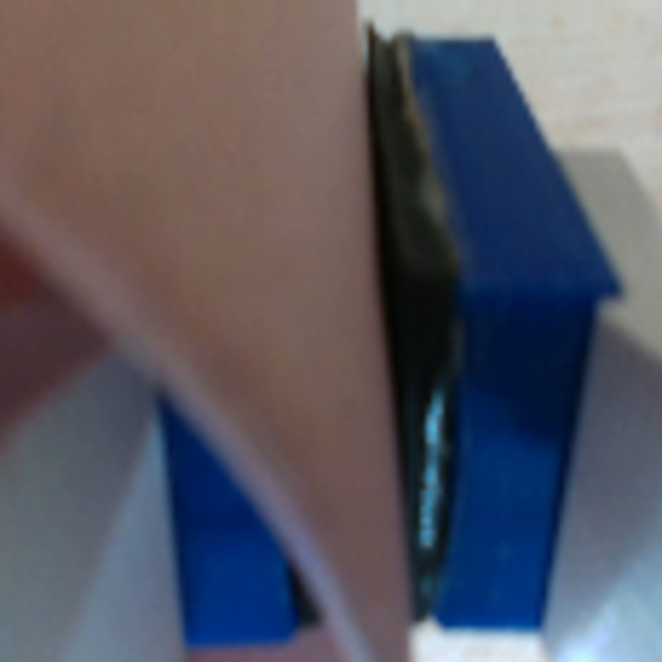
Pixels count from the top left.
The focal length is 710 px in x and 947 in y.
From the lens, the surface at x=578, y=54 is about 168 mm away.
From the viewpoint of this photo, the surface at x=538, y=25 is 161 mm away.
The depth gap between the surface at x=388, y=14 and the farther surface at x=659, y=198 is 46 mm.
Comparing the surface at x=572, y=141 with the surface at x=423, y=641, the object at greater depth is the surface at x=423, y=641.
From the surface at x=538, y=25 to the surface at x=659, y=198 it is 61 mm.
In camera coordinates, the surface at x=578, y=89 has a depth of 173 mm.
